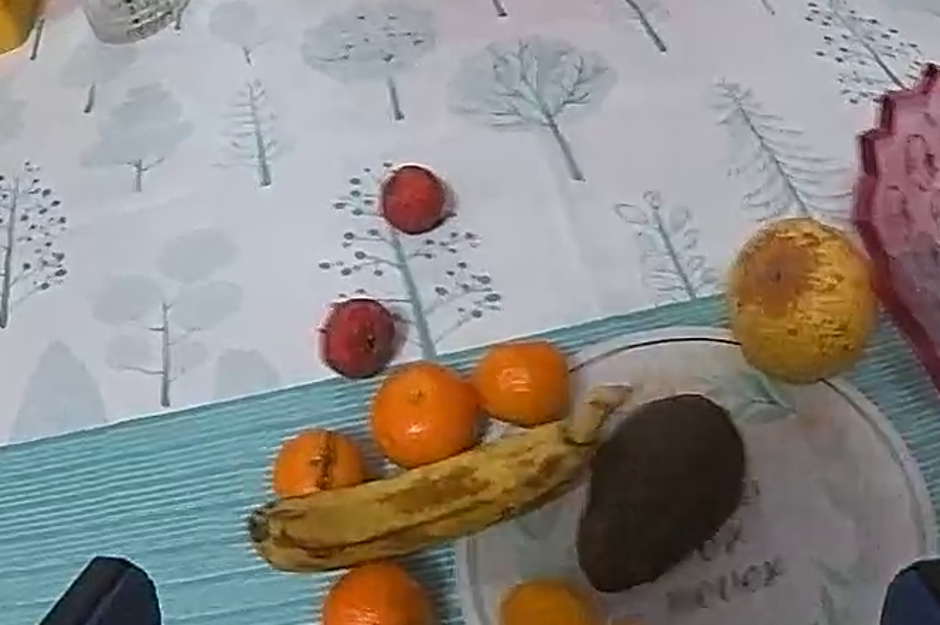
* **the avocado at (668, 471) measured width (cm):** 5
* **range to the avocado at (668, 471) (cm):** 31
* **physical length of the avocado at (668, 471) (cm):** 8
